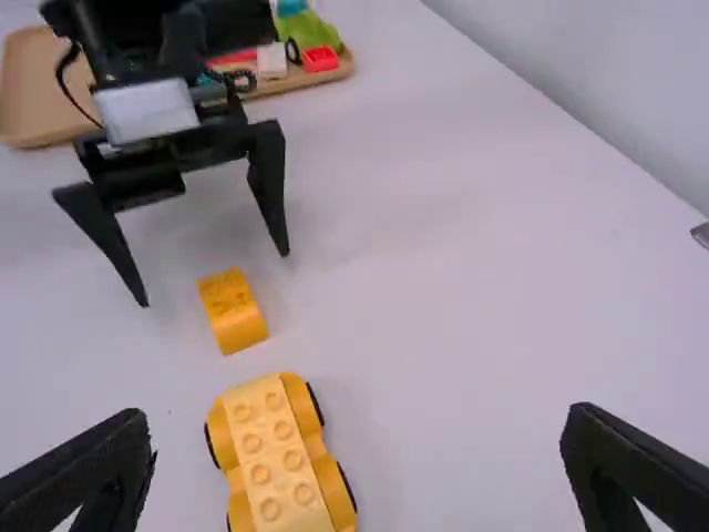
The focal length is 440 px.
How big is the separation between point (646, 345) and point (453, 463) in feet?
0.52

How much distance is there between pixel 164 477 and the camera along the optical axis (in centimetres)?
23.8

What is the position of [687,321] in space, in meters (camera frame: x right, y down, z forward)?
(0.231, 0.035, 0.300)

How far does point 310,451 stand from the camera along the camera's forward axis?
217 millimetres

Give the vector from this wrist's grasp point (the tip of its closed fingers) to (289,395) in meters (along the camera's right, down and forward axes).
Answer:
(-0.036, 0.031, 0.137)

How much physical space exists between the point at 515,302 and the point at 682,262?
0.477 ft

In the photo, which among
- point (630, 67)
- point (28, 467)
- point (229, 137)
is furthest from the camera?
point (630, 67)

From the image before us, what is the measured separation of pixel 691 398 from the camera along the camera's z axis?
26.6 centimetres

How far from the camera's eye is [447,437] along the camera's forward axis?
251 mm

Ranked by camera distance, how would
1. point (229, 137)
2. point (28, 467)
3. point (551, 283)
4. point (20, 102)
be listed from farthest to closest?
1. point (20, 102)
2. point (551, 283)
3. point (229, 137)
4. point (28, 467)

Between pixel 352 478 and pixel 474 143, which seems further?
pixel 474 143

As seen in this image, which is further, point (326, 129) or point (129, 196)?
point (326, 129)

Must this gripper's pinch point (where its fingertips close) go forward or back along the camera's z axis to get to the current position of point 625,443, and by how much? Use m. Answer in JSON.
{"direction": "back", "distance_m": 0.022}

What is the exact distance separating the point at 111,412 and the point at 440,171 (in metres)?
0.32

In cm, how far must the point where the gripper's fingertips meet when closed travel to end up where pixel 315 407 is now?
14.9

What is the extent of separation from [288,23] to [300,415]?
19.08 inches

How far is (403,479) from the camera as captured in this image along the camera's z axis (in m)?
0.24

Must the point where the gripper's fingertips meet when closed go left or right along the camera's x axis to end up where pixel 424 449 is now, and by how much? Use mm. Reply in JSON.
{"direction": "right", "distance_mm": 39}

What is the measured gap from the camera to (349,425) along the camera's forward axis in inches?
10.06

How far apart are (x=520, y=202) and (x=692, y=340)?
0.16m

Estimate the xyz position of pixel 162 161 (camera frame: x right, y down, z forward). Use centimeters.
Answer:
(-11.8, -6.7, 26.3)

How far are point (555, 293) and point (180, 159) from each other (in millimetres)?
270

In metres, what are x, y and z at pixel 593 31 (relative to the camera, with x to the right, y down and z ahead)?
(0.237, -0.239, 0.430)

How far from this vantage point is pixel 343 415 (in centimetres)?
25.9

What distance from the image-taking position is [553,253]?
1.108 ft

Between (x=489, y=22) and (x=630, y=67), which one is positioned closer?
(x=630, y=67)

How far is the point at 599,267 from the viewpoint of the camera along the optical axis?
1.080 feet
